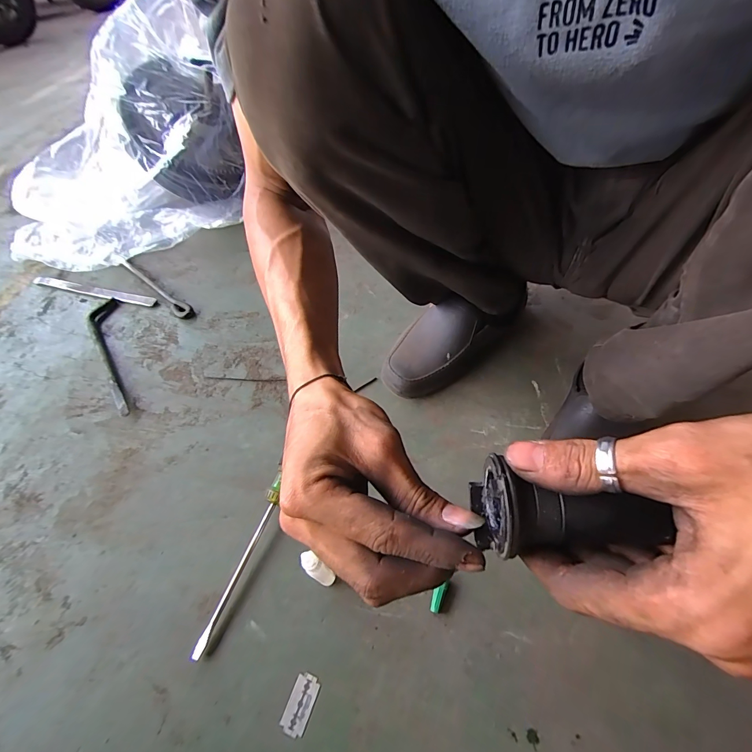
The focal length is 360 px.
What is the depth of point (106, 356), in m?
0.577
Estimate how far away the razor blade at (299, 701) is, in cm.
32.3
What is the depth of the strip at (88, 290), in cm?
68.6
